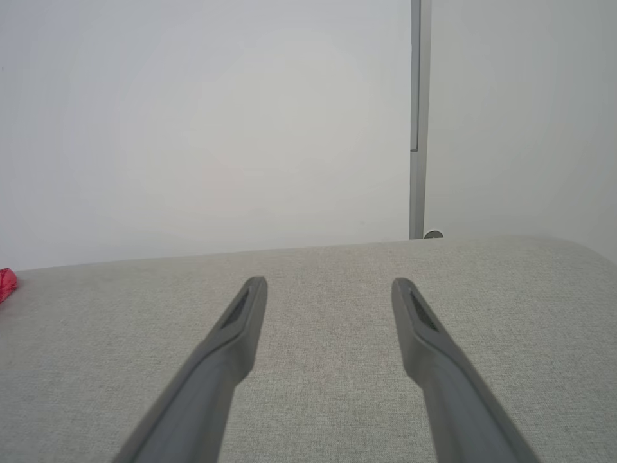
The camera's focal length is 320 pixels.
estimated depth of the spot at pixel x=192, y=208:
27 inches
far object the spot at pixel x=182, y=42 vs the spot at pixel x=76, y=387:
the spot at pixel x=182, y=42
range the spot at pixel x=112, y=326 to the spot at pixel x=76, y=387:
3 inches
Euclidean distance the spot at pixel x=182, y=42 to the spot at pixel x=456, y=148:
21 inches
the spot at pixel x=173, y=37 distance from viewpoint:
21 inches
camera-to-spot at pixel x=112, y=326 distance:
14 inches
